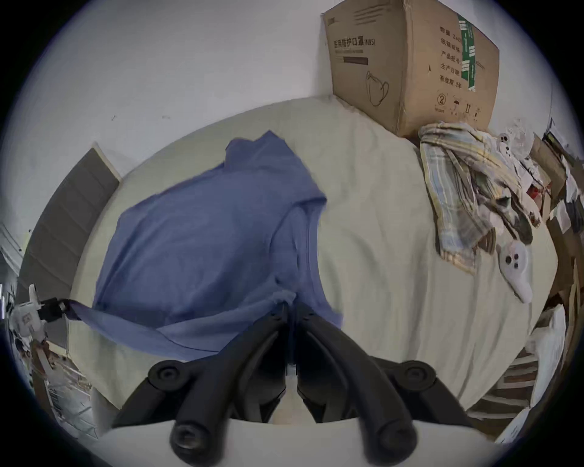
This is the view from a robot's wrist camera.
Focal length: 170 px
Q: What's the depth to the point at [397, 301]?
A: About 0.177 m from the camera.
Q: What's the depth to the point at [184, 172]?
A: About 0.461 m from the camera.
Q: What's the depth to the point at [377, 97]?
A: About 0.402 m from the camera.
Q: What's the depth to the point at [158, 187]?
A: About 0.460 m from the camera.
Q: What's the depth to the point at [173, 150]?
A: About 0.658 m from the camera.
Q: What's the depth to the point at [374, 291]?
A: About 0.191 m from the camera.
Q: Is the gap between the camera and the point at [412, 353] smaller than 0.06 m? Reply YES or NO.
A: NO.
Q: How much distance lies between the point at [158, 187] and the point at [374, 291], point to point?
A: That's roughly 0.659 m.
